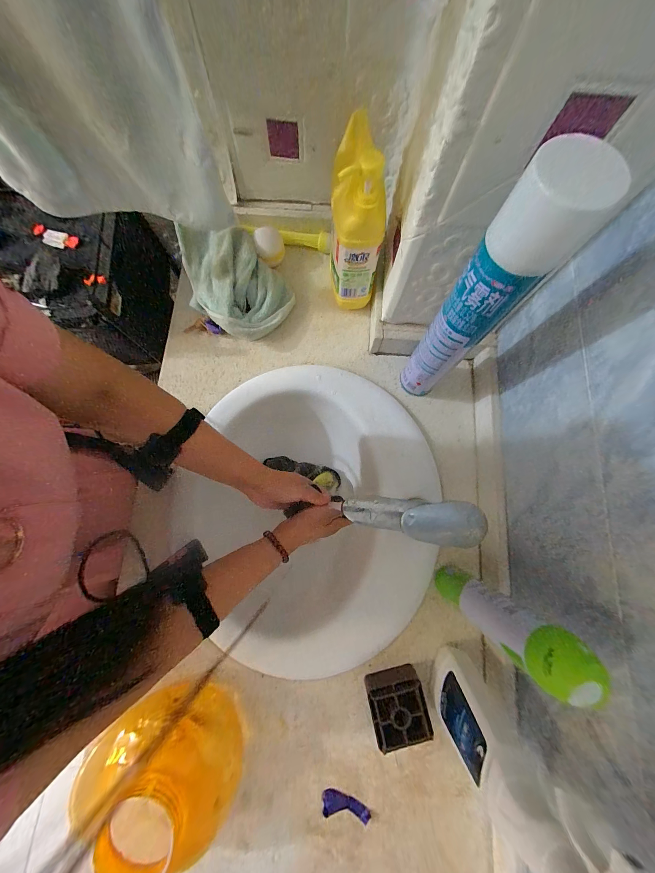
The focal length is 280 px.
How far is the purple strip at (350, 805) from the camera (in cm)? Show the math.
Endpoints: (321, 802), (370, 811)
True size ≈ 7.1 cm
Apparent size = sqrt((370 - 321)^2 + (811 - 802)^2) = 50 px
Distance = focal length * true size / apparent size = 280 * 7.1 / 50 = 39.8 cm
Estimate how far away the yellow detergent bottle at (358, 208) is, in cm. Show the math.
Endpoints: (361, 108), (358, 310)
True size ≈ 30.6 cm
Apparent size = sqrt((361 - 358)^2 + (310 - 108)^2) = 202 px
Distance = focal length * true size / apparent size = 280 * 30.6 / 202 = 42.4 cm
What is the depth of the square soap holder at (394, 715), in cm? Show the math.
Endpoints: (388, 668), (407, 747)
True size ≈ 11.7 cm
Apparent size = sqrt((407 - 388)^2 + (747 - 668)^2) = 81 px
Distance = focal length * true size / apparent size = 280 * 11.7 / 81 = 40.4 cm
